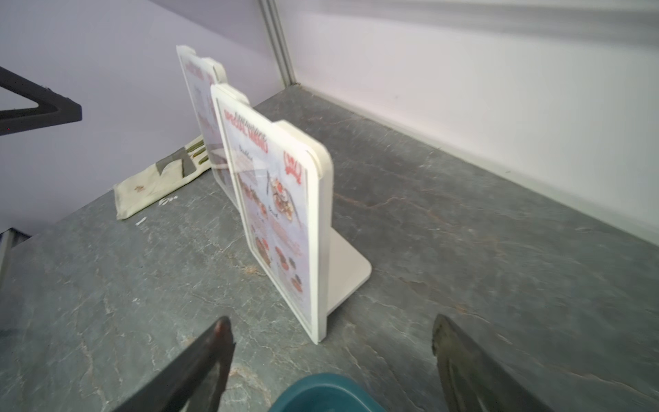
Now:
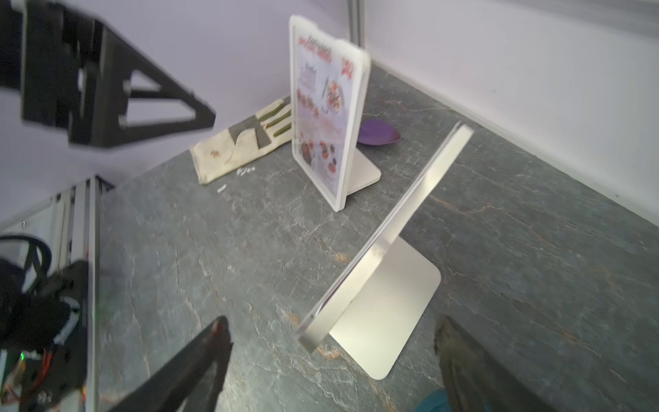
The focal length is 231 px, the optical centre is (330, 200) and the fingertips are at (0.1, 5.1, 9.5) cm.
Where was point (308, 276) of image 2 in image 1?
[214, 295]
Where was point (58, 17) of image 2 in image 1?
out of view
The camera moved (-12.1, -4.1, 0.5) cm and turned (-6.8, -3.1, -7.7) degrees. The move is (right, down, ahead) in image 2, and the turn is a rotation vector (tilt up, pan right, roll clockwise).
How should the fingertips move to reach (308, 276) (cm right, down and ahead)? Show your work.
Same point in image 1: (214, 295)
Lens distortion: small
Corrected for the turn = (214, 295) rotated by (6.8, 3.1, 7.7) degrees = (224, 248)
Disparity in x = 224 - 308 = -84 px
Pixels from centre = 224 - 330 = -106 px
Depth = (focal length * move right - pixels from centre * move ahead) / disparity = (231 * (-12.1) - (-106) * 0.5) / (-84) = (-2795.1 - (-53)) / (-84) = -2742.1 / (-84) = 32.6 cm
Right of the camera: about -3.2 cm
Down from the camera: about 10.1 cm
Offset = (right, down, depth) - fingertips = (-3.2, 10.1, 32.6) - (0.1, 5.1, 9.5) = (-3.3, 5.0, 23.1) cm
Would the fingertips close on that exact spot? no
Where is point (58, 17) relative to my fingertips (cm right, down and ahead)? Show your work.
Same point in image 1: out of view, so can't triangulate
Depth by eye: about 12.6 cm
Right of the camera: about -14.9 cm
Down from the camera: about -9.3 cm
Offset = (right, down, depth) - fingertips = (-14.9, -9.3, 12.6) - (0.1, 5.1, 9.5) = (-15.0, -14.4, 3.1) cm
Would the fingertips close on that exact spot? no
